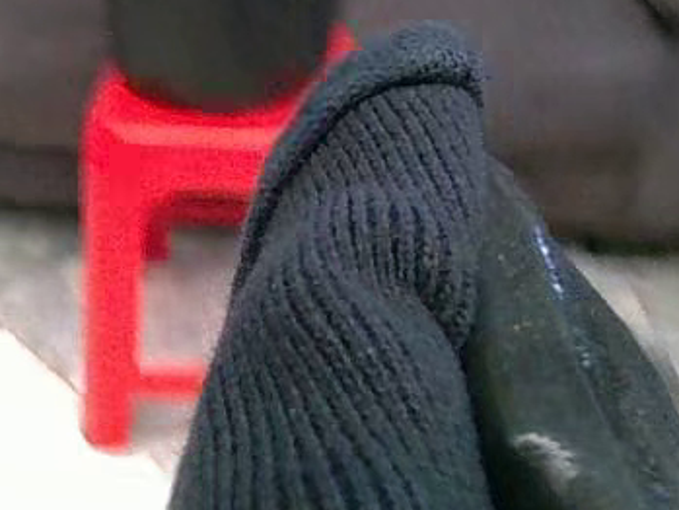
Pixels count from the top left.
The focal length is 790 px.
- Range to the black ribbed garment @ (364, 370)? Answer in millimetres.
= 58
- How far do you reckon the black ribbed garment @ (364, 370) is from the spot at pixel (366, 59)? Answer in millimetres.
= 35
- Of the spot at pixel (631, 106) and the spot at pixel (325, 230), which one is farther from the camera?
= spot at pixel (631, 106)
